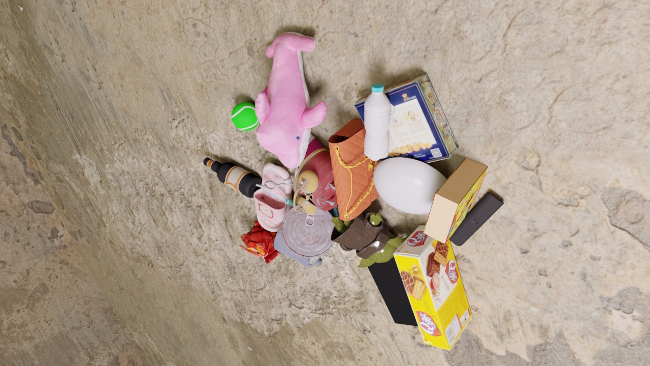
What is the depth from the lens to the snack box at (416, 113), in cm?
82.7
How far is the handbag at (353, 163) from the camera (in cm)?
91.1
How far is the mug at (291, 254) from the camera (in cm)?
119.4
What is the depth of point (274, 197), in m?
1.146
